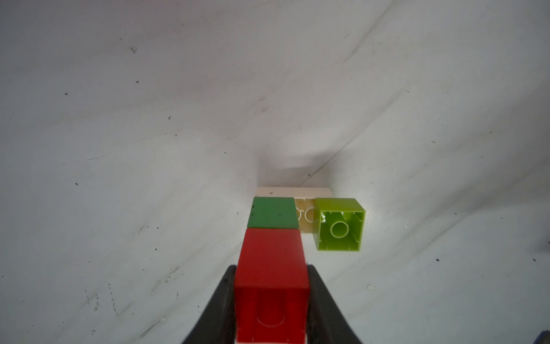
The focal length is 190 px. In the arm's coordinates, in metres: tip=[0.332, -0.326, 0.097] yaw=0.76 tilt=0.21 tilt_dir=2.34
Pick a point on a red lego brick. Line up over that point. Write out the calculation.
Red lego brick: at (272, 281)
Going straight down, the gripper lands at: (272, 277)
Offset right in the picture ≈ 0.000 m
Offset up in the picture ≈ 0.016 m (as if seen from straight overhead; perspective puts the point's pixel below the landing spot)
Picture right, in the arm's axes = (cos(yaw), sin(yaw)) = (cos(0.76), sin(0.76)) = (0.725, 0.689)
Picture up, in the arm's axes = (-sin(yaw), cos(yaw)) = (-0.689, 0.725)
Move = offset right * picture right + offset up * picture up = 0.000 * (0.725, 0.689) + 0.016 * (-0.689, 0.725) = (-0.011, 0.012) m
Target = tip + move = (0.332, -0.326) + (-0.011, 0.012) = (0.321, -0.314) m
Length of the move = sqrt((-0.011)^2 + 0.012^2) = 0.016 m
Lined up before moving (within 0.02 m)? 0.016 < 0.02, so yes
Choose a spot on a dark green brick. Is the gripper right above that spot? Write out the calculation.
Dark green brick: at (266, 218)
Going straight down, the gripper lands at: (272, 277)
Offset right in the picture ≈ -0.003 m
Offset up in the picture ≈ 0.018 m
Picture right, in the arm's axes = (cos(yaw), sin(yaw)) = (cos(0.76), sin(0.76)) = (0.725, 0.689)
Picture up, in the arm's axes = (-sin(yaw), cos(yaw)) = (-0.689, 0.725)
Move = offset right * picture right + offset up * picture up = -0.003 * (0.725, 0.689) + 0.018 * (-0.689, 0.725) = (-0.015, 0.011) m
Target = tip + move = (0.332, -0.326) + (-0.015, 0.011) = (0.317, -0.315) m
Length of the move = sqrt((-0.015)^2 + 0.011^2) = 0.019 m
Lined up (within 0.02 m)? 0.019 < 0.02, so yes
